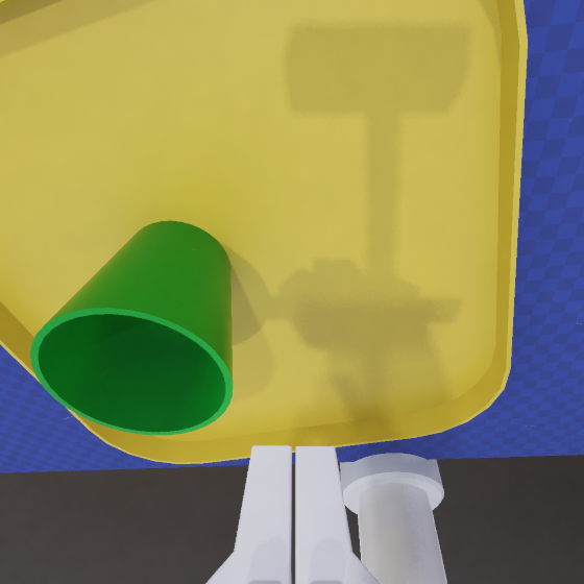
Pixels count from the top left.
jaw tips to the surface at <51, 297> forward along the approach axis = 0.14 m
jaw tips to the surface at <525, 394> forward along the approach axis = 0.14 m
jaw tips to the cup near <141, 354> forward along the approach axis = 0.10 m
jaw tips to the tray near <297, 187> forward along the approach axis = 0.14 m
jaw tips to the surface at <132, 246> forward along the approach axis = 0.11 m
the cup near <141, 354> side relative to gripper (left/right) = Left
